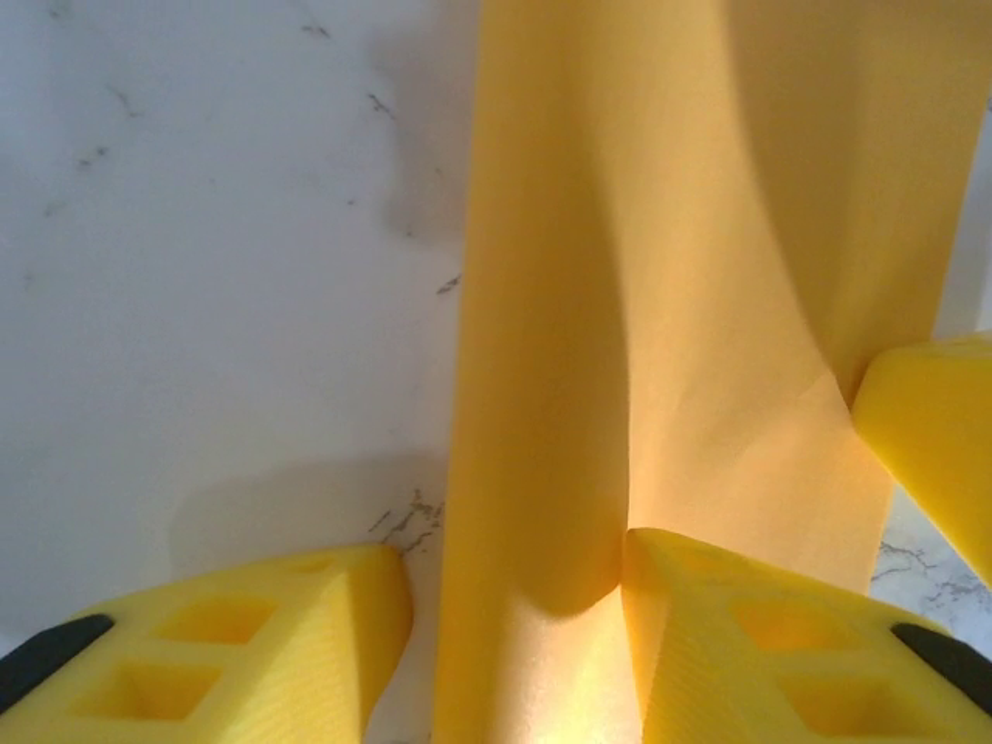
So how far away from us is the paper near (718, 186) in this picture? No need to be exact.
Around 86 mm
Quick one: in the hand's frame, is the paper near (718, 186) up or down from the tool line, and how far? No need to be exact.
Up: 53 mm
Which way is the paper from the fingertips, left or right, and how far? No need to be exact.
Right: 31 mm
